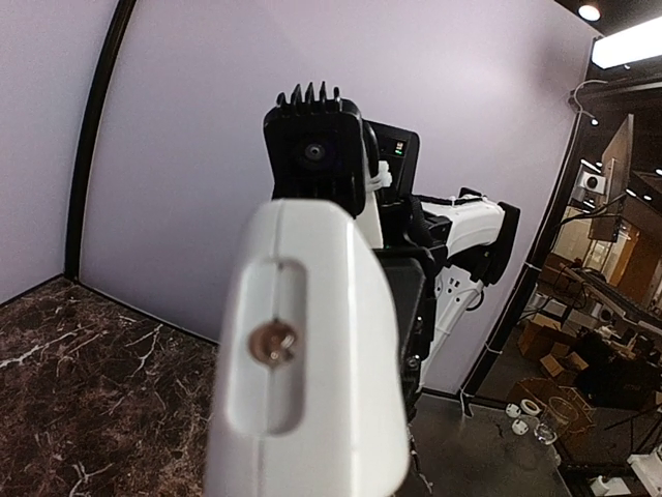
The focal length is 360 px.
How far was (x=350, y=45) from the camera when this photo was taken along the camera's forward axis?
592mm

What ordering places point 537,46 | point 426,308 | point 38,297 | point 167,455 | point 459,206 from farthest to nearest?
point 38,297, point 537,46, point 459,206, point 426,308, point 167,455

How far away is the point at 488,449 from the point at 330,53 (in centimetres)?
67.6

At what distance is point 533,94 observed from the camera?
57.4 cm

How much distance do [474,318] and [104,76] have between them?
985 millimetres

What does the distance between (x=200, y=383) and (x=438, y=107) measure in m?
0.664

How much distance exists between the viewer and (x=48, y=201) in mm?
625

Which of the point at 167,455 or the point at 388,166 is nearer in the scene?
the point at 167,455

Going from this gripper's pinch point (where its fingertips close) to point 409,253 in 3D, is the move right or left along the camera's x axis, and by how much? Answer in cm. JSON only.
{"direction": "right", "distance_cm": 4.0}

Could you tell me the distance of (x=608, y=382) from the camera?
2.395 m

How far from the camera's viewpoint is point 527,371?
2779mm

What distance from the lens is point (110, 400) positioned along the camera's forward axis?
0.448 metres

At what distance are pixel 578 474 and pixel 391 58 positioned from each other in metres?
0.962

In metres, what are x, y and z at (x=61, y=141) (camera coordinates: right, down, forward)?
(-0.570, -0.237, 0.605)

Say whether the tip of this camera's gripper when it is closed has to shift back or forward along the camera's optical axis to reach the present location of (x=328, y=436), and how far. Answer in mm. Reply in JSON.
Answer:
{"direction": "back", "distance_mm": 51}

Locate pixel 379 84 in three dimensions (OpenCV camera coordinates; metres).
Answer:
(0.106, -0.308, 0.607)

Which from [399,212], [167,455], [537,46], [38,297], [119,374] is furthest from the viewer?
[38,297]

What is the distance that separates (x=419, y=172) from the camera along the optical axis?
2.112 feet

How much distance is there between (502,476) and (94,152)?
90.8 centimetres

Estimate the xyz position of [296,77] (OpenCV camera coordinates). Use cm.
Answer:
(-4.9, -32.7, 61.9)

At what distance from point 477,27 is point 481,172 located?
29.3cm

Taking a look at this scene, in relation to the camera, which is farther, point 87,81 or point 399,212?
point 87,81

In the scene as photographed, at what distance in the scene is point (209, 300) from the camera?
75.0 centimetres

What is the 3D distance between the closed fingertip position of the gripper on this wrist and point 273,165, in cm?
10.3

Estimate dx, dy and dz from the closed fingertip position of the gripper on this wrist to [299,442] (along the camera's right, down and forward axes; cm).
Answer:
(-0.5, -2.9, -5.2)

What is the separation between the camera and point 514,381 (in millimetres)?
2539

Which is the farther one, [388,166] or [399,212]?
[399,212]
